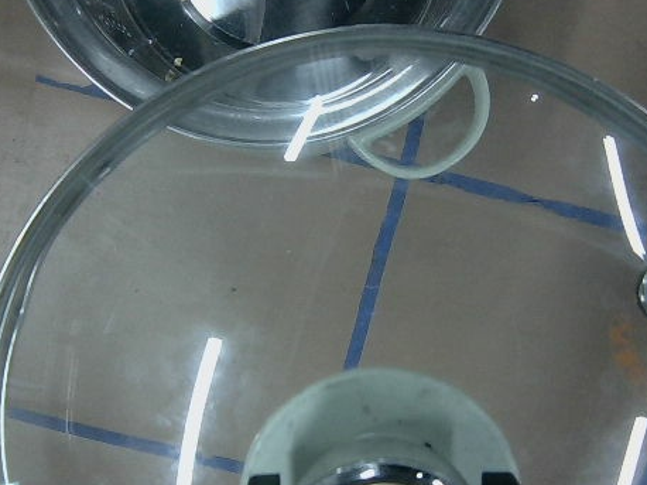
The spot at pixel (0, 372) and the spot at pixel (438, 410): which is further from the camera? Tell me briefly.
The spot at pixel (0, 372), by depth.
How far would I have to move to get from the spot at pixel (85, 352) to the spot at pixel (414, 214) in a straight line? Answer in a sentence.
It comes to 22.7 cm.
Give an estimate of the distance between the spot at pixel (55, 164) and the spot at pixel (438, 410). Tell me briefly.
Straight line: 36.3 cm.
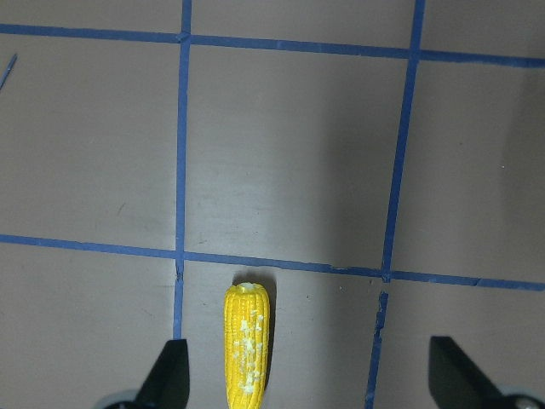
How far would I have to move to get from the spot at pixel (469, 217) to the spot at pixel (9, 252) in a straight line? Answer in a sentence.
It comes to 53.3 cm.
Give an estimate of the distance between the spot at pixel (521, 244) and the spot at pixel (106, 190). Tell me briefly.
Straight line: 46.8 cm.
